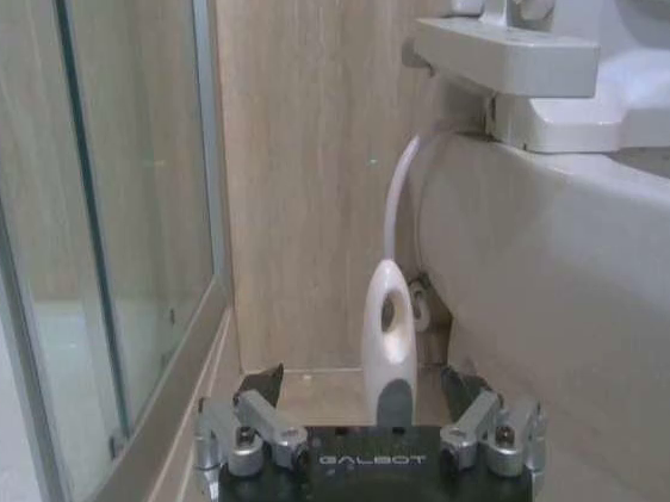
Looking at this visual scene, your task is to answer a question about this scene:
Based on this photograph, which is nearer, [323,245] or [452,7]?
[452,7]

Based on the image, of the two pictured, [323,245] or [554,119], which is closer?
[554,119]

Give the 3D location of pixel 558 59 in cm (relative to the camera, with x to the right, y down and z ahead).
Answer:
(14.6, -9.4, 24.6)

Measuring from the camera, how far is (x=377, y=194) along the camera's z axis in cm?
80.9

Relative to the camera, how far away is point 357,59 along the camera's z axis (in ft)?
2.49

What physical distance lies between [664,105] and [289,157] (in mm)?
602

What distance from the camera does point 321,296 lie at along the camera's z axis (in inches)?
33.38

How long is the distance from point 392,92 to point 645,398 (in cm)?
60.5

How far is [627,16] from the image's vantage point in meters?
0.41

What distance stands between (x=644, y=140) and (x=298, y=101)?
1.872 ft

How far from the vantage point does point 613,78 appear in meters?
0.42

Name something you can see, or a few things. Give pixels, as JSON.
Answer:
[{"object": "brush", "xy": [388, 341]}]

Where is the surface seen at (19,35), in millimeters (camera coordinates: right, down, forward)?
(-245, -126, 312)

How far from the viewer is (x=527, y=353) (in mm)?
381

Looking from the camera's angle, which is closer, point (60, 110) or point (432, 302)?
point (60, 110)

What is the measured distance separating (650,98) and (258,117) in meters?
0.63

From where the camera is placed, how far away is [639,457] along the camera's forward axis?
0.28m

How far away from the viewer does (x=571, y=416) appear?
1.111ft
